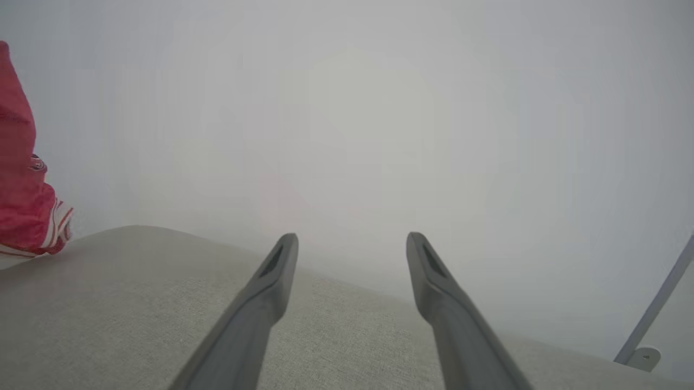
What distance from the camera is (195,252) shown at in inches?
18.20

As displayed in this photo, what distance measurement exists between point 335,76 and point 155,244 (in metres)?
0.439

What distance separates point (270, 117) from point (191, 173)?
10.82 inches

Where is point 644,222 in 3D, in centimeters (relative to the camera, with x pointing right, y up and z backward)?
(43.0, -4.2, -36.6)

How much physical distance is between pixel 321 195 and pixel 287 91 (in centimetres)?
20.5

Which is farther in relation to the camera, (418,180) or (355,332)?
(418,180)

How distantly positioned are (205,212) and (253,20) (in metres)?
0.444

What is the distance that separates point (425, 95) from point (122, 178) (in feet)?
2.700

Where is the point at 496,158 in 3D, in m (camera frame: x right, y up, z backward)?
(0.231, 0.053, -0.409)

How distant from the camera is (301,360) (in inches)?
10.65

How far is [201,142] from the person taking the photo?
60.3 centimetres

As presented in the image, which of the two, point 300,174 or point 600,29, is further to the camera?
point 300,174

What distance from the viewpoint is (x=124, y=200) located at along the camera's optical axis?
76.8 centimetres

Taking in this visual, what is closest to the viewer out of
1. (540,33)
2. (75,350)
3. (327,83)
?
(75,350)

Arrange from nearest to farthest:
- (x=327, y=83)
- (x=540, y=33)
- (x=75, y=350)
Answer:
1. (x=75, y=350)
2. (x=540, y=33)
3. (x=327, y=83)

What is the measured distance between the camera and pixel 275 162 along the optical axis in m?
0.552

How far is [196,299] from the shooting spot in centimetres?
34.6

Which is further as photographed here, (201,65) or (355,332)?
(201,65)

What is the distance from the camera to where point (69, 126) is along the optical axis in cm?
73.4

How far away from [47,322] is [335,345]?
33.9cm

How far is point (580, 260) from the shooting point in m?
0.413

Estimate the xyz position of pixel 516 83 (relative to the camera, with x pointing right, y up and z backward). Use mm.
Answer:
(238, 154, -369)

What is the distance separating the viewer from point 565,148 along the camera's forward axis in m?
0.373
